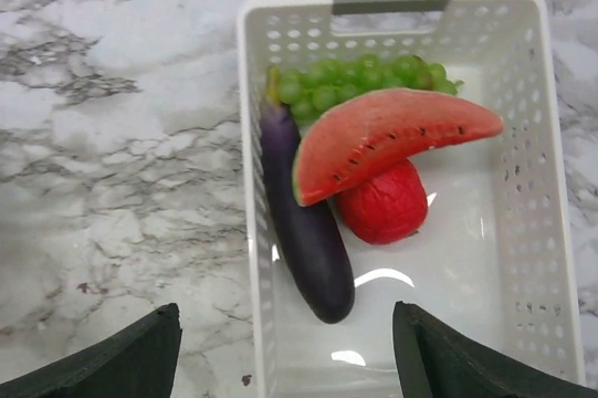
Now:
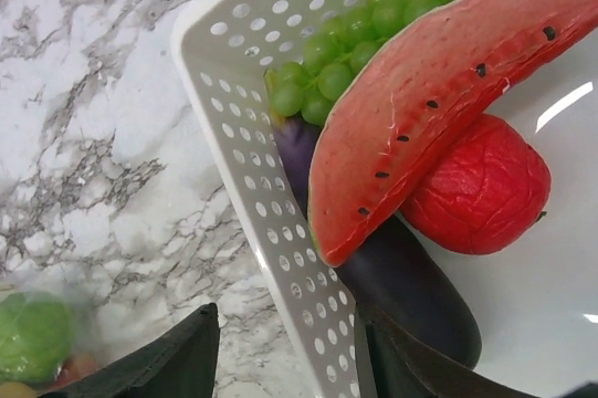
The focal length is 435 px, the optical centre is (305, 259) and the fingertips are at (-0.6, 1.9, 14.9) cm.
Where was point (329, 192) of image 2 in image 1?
[314, 158]
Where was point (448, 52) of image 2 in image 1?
[407, 114]
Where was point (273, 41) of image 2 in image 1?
[291, 50]
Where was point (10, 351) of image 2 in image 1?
out of view
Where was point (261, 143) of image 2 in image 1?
[256, 111]
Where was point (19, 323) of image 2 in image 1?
out of view
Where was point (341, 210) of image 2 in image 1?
[320, 171]
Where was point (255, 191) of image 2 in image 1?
[253, 139]
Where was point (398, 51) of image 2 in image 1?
[378, 99]
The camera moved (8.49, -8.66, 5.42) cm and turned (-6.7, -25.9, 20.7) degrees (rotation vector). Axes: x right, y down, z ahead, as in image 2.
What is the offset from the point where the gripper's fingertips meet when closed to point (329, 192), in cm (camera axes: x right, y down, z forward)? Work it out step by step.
In image 1: (314, 158)
Lens distortion: small
Without the rotation = (314, 158) rotated by (6.7, 25.9, -20.7) degrees = (473, 55)
Disparity in x = 473 - 329 = 144 px
Pixels from centre = 473 - 305 = 168 px
Depth = (focal length * move right - pixels from centre * move ahead) / disparity = (435 * 8.49 - 168 * 5.42) / 144 = (3693.15 - 910.56) / 144 = 2782.59 / 144 = 19.3 cm
Right of the camera = (x - centre x) * depth / focal length = (329 - 305) * 19.3 / 435 = 1.1 cm
Down from the camera = (y - centre y) * depth / focal length = (192 - 259) * 19.3 / 435 = -3.0 cm
From the fingertips = (right, down, depth) - fingertips = (1.1, -3.0, 19.3) - (-0.6, 1.9, 14.9) = (1.7, -4.9, 4.4) cm
Between the fingers? no
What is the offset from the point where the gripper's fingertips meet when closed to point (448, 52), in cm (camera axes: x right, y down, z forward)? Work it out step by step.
In image 1: (407, 114)
Lens distortion: small
Without the rotation = (407, 114) rotated by (6.7, 25.9, -20.7) degrees = (573, -61)
Disparity in x = 573 - 448 = 125 px
Pixels from centre = 573 - 305 = 268 px
Depth = (focal length * move right - pixels from centre * move ahead) / disparity = (435 * 8.49 - 268 * 5.42) / 125 = (3693.15 - 1452.56) / 125 = 2240.59 / 125 = 17.9 cm
Right of the camera = (x - centre x) * depth / focal length = (448 - 305) * 17.9 / 435 = 5.9 cm
Down from the camera = (y - centre y) * depth / focal length = (52 - 259) * 17.9 / 435 = -8.5 cm
From the fingertips = (right, down, depth) - fingertips = (5.9, -8.5, 17.9) - (-0.6, 1.9, 14.9) = (6.5, -10.4, 3.0) cm
Between the fingers? no
